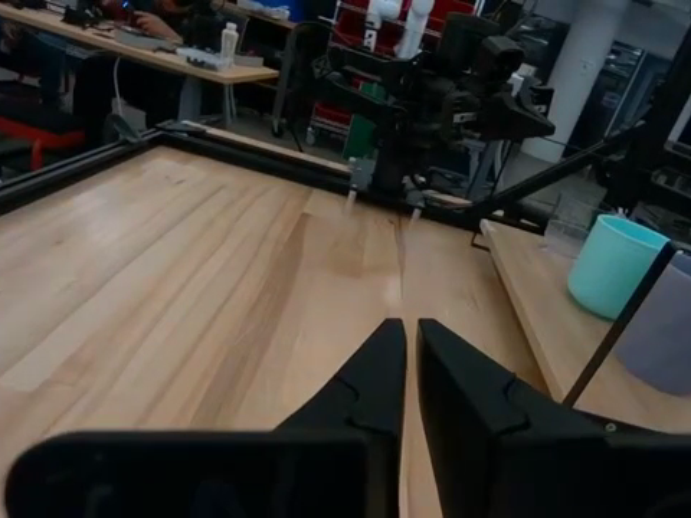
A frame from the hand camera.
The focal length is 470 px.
> The cyan mug located at (615, 266): still ahead of the fingertips after they advance 30 inches in the direction they face? Write 1 for yes and 0 for no.
0
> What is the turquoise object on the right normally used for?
Holding drinks
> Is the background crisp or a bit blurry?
A bit blurry
> Left or right of the gripper: the cyan mug located at (615, 266)?
right
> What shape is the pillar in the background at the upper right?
Cylindrical
